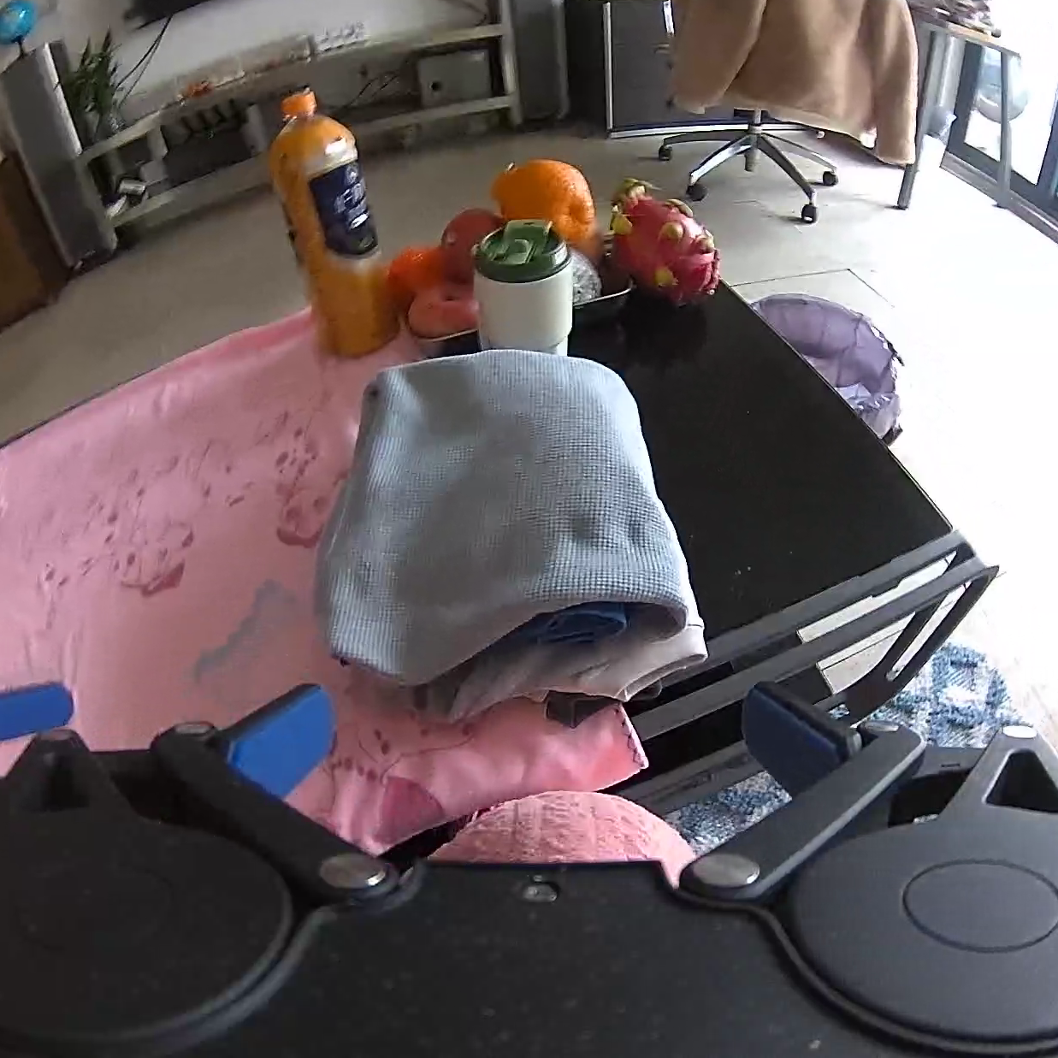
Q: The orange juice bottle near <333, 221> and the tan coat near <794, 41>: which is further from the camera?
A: the tan coat
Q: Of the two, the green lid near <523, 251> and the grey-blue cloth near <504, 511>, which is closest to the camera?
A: the grey-blue cloth
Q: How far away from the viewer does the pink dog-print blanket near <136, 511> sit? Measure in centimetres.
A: 53.5 cm
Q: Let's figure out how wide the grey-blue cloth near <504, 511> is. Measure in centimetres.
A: 20.3 cm
